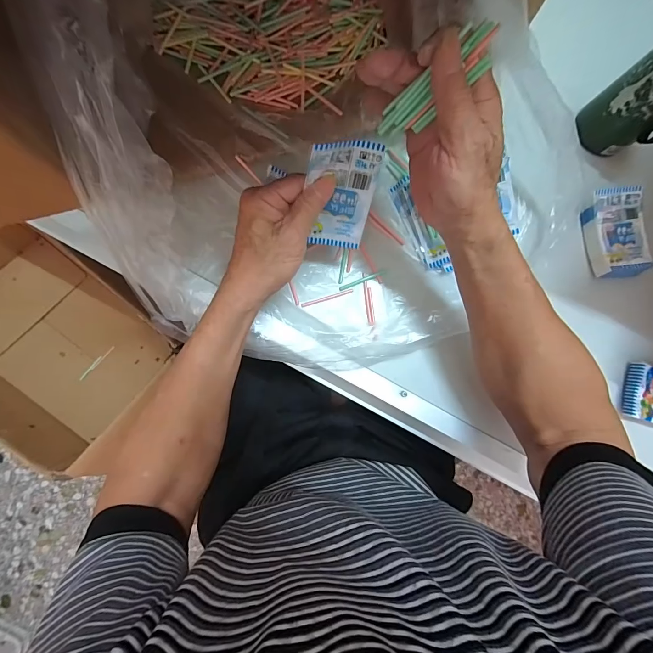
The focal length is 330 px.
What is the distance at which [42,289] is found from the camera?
0.69m

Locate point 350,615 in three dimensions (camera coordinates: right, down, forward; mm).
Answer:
(14, 169, 198)

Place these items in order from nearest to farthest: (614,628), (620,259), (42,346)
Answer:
(614,628), (620,259), (42,346)

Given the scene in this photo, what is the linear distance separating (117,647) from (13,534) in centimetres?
112.8

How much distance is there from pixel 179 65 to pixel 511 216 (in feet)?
1.35

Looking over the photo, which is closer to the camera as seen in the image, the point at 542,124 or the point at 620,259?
the point at 542,124

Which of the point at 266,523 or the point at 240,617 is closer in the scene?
the point at 240,617

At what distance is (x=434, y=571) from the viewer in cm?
25.4

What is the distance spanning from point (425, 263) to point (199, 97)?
12.44 inches

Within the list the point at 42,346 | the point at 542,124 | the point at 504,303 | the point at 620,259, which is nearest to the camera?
the point at 504,303

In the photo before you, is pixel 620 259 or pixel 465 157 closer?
pixel 465 157

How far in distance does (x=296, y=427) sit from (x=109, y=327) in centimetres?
53.1

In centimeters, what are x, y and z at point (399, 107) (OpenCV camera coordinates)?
(5.5, -16.4, 24.8)

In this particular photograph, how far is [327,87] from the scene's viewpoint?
1.251 feet

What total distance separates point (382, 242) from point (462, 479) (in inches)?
40.85

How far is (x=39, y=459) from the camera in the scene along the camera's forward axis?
1.786ft

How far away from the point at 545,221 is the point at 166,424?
494mm

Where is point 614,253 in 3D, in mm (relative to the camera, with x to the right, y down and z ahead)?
(366, -94, 423)

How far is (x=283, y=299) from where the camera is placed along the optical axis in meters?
0.39

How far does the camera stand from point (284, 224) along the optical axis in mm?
291

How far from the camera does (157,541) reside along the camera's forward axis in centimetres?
25.8

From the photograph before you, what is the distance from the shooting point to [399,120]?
10.06 inches

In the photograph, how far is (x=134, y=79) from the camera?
0.30 m
